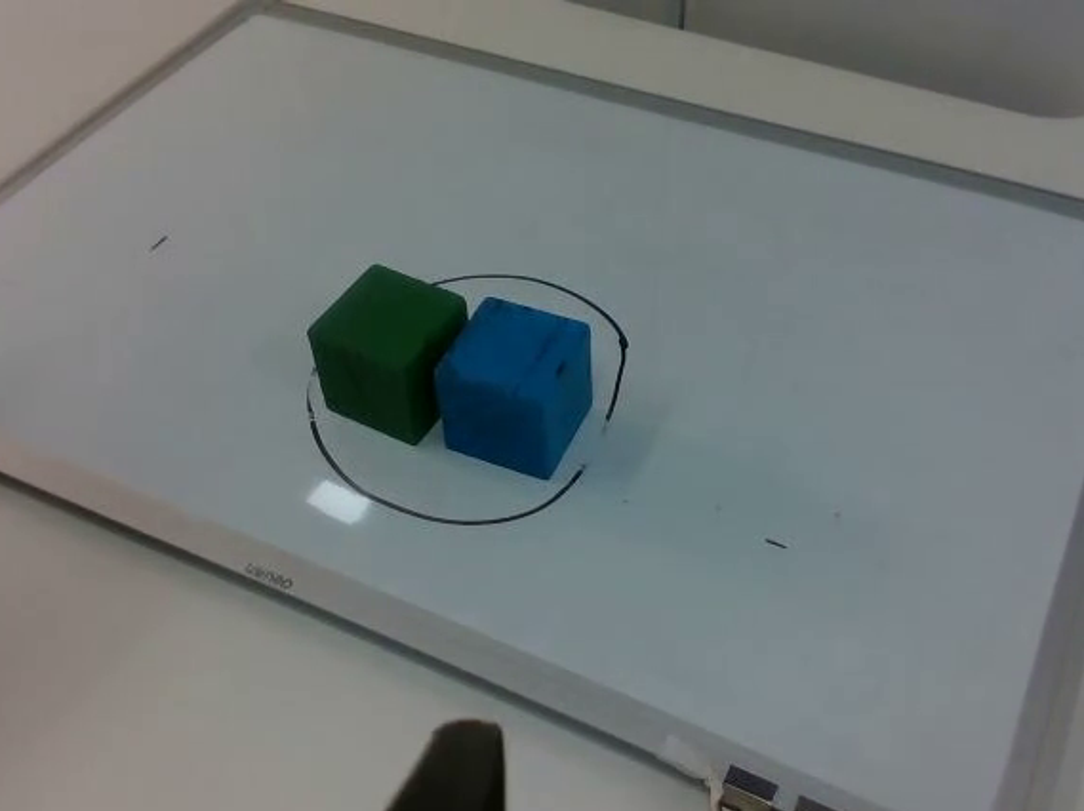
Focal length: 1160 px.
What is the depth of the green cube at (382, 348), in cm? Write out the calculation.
Real size ≈ 6.5 cm
Edge pixels: (356, 419), (409, 278)
Size in pixels = √((409 − 356)² + (419 − 278)²) = 151 px
Distance = focal length × real size ÷ size in pixels = 1160 × 6.5 ÷ 151 = 49.9 cm
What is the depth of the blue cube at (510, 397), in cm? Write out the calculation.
Real size ≈ 6.6 cm
Edge pixels: (489, 461), (539, 311)
Size in pixels = √((539 − 489)² + (461 − 311)²) = 158 px
Distance = focal length × real size ÷ size in pixels = 1160 × 6.6 ÷ 158 = 48.5 cm
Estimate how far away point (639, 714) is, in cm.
42.0
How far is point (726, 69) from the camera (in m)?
0.71
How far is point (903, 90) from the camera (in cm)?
69.2
